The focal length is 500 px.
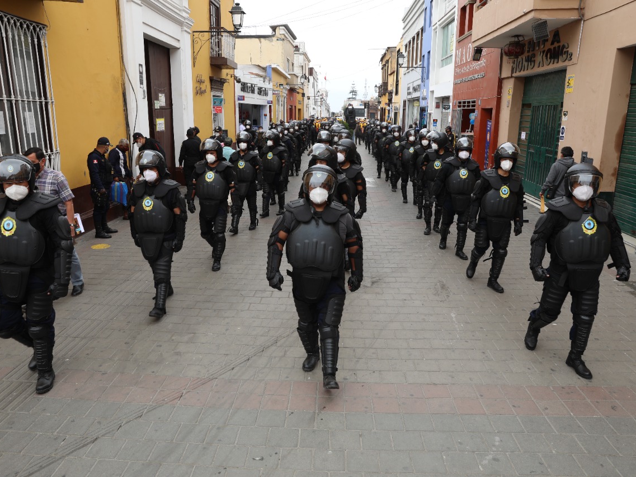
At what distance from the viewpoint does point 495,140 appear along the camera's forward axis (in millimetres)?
16367

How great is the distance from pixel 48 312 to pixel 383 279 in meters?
4.42

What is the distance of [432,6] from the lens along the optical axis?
27.0 metres

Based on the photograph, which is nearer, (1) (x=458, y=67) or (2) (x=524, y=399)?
(2) (x=524, y=399)

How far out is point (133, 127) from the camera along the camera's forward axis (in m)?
11.4

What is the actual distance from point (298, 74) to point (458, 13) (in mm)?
45460

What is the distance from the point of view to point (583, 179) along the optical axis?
4.21m

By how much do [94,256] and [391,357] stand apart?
18.0ft

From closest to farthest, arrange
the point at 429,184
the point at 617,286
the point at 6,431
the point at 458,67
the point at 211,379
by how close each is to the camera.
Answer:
1. the point at 6,431
2. the point at 211,379
3. the point at 617,286
4. the point at 429,184
5. the point at 458,67

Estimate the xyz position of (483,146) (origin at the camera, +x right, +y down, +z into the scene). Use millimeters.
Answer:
(5906, -3275, 17995)

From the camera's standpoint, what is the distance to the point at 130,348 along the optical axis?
4956 millimetres

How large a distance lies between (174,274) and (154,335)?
2141mm

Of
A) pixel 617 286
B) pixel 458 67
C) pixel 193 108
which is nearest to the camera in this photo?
pixel 617 286

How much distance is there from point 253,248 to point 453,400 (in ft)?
17.5

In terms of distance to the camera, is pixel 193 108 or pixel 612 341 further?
pixel 193 108

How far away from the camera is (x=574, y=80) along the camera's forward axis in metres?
10.9

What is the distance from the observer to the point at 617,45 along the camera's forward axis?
9132 mm

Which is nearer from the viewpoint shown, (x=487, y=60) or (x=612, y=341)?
(x=612, y=341)

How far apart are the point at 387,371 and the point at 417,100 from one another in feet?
104

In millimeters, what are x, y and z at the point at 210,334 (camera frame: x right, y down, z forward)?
(-1150, 1018, 5306)

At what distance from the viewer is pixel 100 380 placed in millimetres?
4335

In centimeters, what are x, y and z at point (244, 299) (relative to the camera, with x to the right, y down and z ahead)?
(-93, 77, 633)

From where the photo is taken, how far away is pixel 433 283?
23.1 feet
